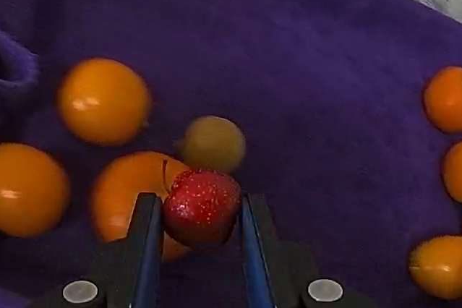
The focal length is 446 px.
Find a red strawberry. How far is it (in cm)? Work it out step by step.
Location: (202, 208)
Edge pixels: (188, 247), (212, 170)
Size in the image = √((212 − 188)² + (247 − 170)²) = 81 px
Real size ≈ 2.1 cm
Distance = focal length × real size ÷ size in the image = 446 × 2.1 ÷ 81 = 11.6 cm
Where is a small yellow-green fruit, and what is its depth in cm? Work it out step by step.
Location: (214, 145)
Edge pixels: (182, 138), (245, 150)
Size in the image = √((245 − 182)² + (150 − 138)²) = 64 px
Real size ≈ 2.6 cm
Distance = focal length × real size ÷ size in the image = 446 × 2.6 ÷ 64 = 18.1 cm
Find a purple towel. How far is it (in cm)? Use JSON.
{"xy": [280, 40], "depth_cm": 24.6}
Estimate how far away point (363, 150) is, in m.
0.221
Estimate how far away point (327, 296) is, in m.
0.075
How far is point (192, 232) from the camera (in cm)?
11.0
